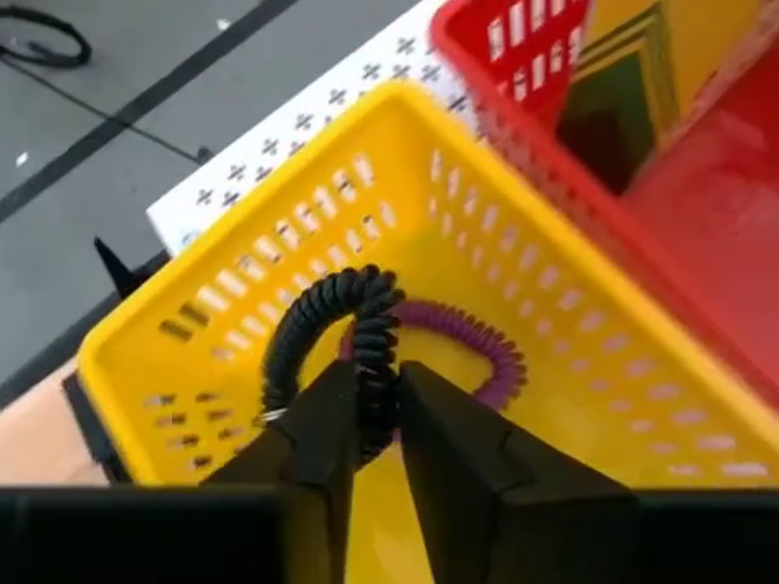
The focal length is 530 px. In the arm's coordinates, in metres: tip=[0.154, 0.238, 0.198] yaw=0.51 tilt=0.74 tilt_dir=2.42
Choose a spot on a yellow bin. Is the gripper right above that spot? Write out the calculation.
Yellow bin: pixel (174, 349)
Where the gripper would land: (380, 388)
Offset right in the image ≈ -0.065 m
Offset up in the image ≈ 0.018 m
Image right, in the arm's axes = (cos(yaw), sin(yaw)) = (cos(0.51), sin(0.51)) = (0.873, 0.488)
Image up, in the arm's axes = (-sin(yaw), cos(yaw)) = (-0.488, 0.873)
Move = offset right · image right + offset up · image up = -0.065 · (0.873, 0.488) + 0.018 · (-0.488, 0.873) = (-0.066, -0.016) m
Goal = tip + move = (0.154, 0.238) + (-0.066, -0.016) = (0.088, 0.222) m
Length of the move = √((-0.066)² + (-0.016)²) = 0.068 m
Lined up (within 0.02 m)? 0.068 ≥ 0.02, so no
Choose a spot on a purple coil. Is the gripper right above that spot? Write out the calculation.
Purple coil: pixel (474, 344)
Where the gripper would land: (380, 388)
Offset right in the image ≈ 0.018 m
Offset up in the image ≈ 0.022 m
Image right, in the arm's axes = (cos(yaw), sin(yaw)) = (cos(0.51), sin(0.51)) = (0.873, 0.488)
Image up, in the arm's axes = (-sin(yaw), cos(yaw)) = (-0.488, 0.873)
Move = offset right · image right + offset up · image up = 0.018 · (0.873, 0.488) + 0.022 · (-0.488, 0.873) = (0.005, 0.028) m
Goal = tip + move = (0.154, 0.238) + (0.005, 0.028) = (0.159, 0.266) m
Length of the move = √(0.005² + 0.028²) = 0.028 m
Lined up (within 0.02 m)? 0.028 ≥ 0.02, so no
